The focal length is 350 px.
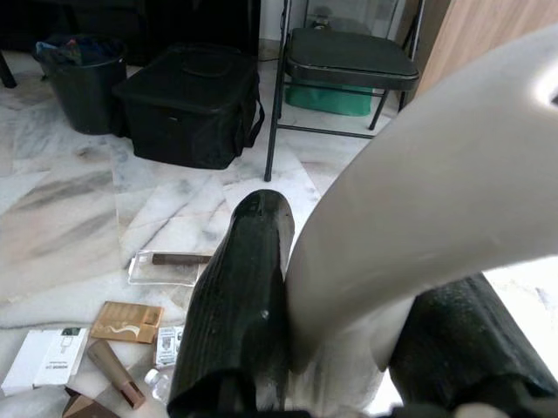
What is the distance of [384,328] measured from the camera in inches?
2.58

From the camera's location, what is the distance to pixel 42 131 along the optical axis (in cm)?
117.4

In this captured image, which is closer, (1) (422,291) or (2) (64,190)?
(1) (422,291)

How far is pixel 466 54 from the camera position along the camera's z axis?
1.287 metres

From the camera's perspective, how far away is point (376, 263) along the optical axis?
0.218 feet

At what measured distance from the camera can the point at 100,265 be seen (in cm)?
84.8

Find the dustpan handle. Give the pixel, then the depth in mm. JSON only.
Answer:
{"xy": [418, 227], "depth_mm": 60}

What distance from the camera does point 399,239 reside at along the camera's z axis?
0.205ft

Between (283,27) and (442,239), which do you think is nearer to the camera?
(442,239)

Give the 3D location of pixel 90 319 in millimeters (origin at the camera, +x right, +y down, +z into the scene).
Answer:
(-406, 252, 753)

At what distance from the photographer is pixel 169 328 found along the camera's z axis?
0.712 metres

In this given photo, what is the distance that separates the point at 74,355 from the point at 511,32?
1.610 meters

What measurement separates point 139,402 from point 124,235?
423 millimetres

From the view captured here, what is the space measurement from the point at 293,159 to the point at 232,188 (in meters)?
0.248

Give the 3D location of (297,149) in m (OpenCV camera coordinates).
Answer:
(0.068, -0.188, 1.231)

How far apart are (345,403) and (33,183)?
118.3cm

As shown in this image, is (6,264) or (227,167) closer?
(6,264)

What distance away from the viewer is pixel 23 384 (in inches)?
24.51
